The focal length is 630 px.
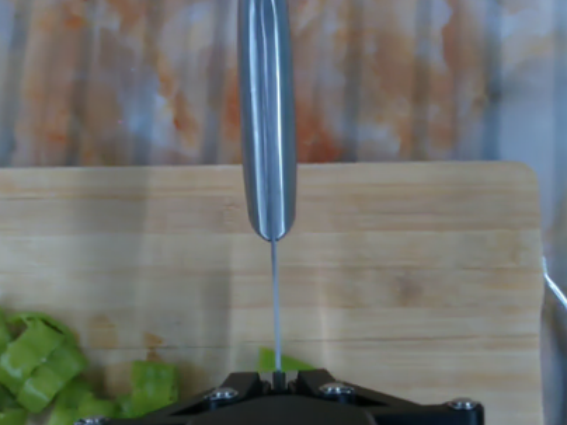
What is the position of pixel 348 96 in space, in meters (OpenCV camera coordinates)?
(0.038, -0.068, 0.372)

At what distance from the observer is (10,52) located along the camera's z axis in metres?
0.385

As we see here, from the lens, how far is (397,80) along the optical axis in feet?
1.222

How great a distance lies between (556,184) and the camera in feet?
1.178

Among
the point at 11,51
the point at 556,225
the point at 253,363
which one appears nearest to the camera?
the point at 253,363

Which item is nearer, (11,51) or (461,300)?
(461,300)

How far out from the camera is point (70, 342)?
0.334 m

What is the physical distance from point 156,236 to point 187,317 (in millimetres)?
47

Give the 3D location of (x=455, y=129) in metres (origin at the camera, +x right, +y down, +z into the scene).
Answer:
(0.099, -0.048, 0.366)

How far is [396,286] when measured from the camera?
336 mm

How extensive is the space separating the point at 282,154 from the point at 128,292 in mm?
198

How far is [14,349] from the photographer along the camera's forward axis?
1.050ft

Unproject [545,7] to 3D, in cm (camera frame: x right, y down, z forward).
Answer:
(15.4, -12.1, 37.6)

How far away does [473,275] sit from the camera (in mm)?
336

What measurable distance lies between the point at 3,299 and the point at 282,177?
0.768 feet

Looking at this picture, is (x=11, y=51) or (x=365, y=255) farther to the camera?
(x=11, y=51)

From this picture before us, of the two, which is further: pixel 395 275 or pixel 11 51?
pixel 11 51

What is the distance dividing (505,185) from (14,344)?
27.0cm

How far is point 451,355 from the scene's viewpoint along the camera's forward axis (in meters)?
0.330

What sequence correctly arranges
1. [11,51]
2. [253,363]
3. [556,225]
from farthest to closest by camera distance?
[11,51], [556,225], [253,363]

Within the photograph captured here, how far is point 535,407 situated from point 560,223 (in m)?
0.102

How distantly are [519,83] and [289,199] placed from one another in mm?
247

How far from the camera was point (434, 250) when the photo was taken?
13.32 inches
